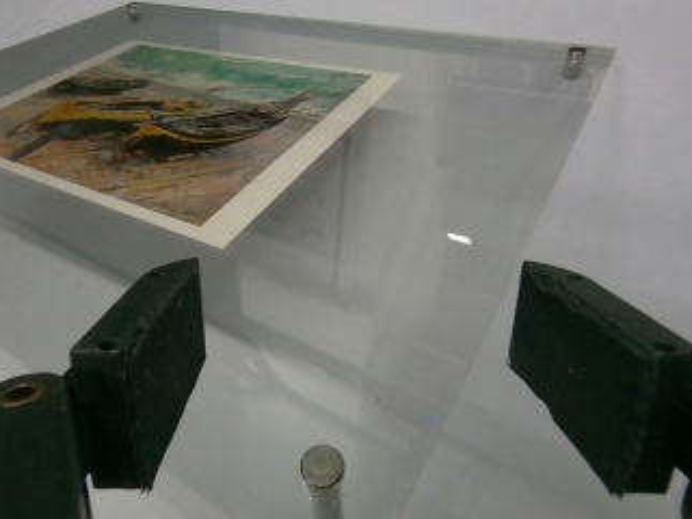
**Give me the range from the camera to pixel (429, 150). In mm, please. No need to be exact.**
212 mm

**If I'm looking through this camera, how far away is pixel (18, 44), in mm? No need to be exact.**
365 mm

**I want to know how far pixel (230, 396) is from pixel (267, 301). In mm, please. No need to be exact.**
38 mm

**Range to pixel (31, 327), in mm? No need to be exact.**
193 mm

